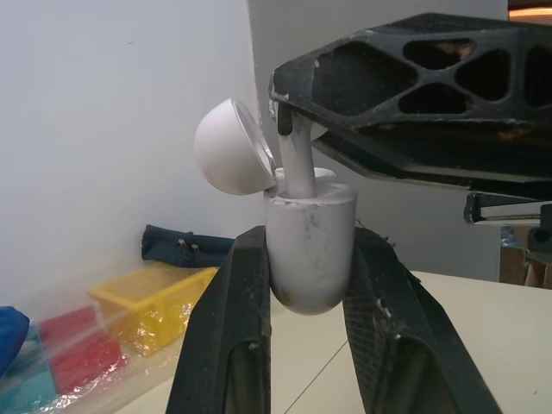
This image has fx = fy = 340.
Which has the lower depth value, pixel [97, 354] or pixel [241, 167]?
pixel [241, 167]

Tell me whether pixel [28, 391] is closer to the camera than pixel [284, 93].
no

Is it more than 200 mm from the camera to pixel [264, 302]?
no

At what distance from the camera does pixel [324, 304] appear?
77 mm

